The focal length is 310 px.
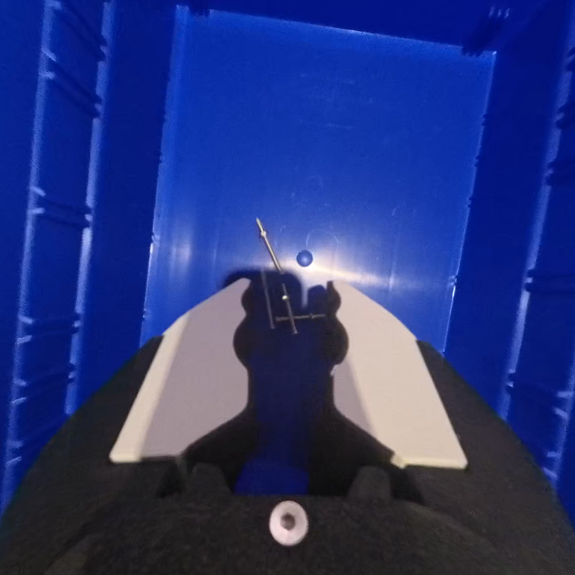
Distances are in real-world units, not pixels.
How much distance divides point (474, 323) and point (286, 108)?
159 millimetres

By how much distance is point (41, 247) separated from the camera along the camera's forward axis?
117 mm

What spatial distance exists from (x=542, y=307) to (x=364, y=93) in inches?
5.77

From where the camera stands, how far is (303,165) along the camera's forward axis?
0.616 feet

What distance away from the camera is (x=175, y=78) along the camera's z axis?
7.38 inches

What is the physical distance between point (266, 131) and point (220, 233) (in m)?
0.065

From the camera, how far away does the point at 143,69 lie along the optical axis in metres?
0.163

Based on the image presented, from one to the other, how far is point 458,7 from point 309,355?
0.196 meters

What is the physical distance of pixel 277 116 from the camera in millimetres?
188

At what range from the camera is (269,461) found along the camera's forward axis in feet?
0.613

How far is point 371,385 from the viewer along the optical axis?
77 millimetres

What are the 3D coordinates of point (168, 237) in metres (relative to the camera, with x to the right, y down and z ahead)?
(-0.070, -0.029, 0.187)

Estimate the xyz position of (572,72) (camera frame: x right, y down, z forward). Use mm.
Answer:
(117, -88, 134)

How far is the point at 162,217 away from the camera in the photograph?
18.7cm

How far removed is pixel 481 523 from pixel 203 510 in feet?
0.153

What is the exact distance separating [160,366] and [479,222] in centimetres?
17.7

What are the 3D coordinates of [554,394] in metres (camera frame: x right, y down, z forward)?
(0.101, 0.041, 0.115)

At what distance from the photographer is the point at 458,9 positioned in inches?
6.56
